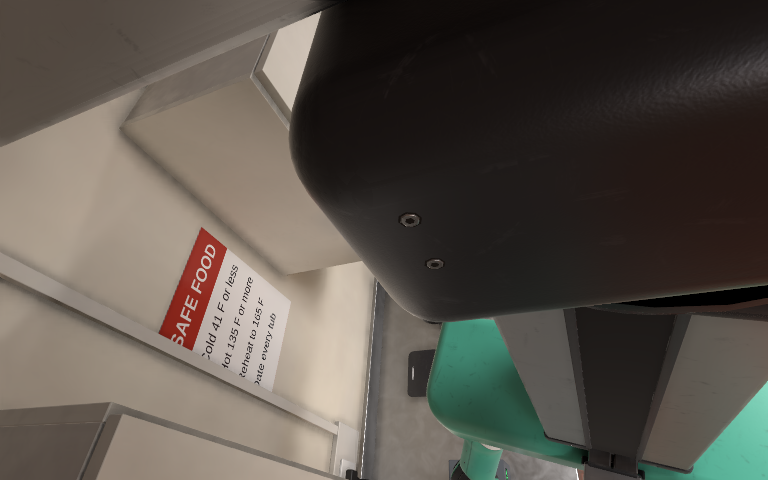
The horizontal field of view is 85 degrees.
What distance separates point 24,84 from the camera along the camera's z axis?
14.2cm

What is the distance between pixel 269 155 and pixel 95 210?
30.6cm

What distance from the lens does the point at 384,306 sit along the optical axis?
178.4cm

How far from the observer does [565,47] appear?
7.8 centimetres

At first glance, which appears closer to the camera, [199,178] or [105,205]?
[105,205]

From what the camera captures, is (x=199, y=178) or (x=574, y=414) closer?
(x=574, y=414)

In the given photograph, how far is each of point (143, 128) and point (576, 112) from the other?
861 millimetres

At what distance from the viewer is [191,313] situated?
853 mm

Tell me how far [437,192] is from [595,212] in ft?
0.123

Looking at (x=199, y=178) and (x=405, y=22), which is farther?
(x=199, y=178)

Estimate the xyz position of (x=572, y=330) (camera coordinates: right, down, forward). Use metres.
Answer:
(0.112, 0.054, 0.250)

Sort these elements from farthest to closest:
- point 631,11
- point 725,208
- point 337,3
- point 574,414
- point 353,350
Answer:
point 353,350 > point 574,414 > point 337,3 > point 725,208 > point 631,11

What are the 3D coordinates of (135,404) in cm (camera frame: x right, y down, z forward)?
(-42.0, 27.8, 71.2)

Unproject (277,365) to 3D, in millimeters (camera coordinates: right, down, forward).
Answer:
(-272, 321, 1077)

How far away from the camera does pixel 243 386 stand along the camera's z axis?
3.062 feet

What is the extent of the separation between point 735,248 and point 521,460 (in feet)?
4.528

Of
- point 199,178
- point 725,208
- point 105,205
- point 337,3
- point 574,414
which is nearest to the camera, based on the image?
point 725,208

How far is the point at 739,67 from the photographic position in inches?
2.79

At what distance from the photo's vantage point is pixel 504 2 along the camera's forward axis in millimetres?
85

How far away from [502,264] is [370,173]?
0.048m

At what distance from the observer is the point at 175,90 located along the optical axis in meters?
0.776

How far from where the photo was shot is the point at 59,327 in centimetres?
62.6

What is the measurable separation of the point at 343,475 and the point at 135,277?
843mm
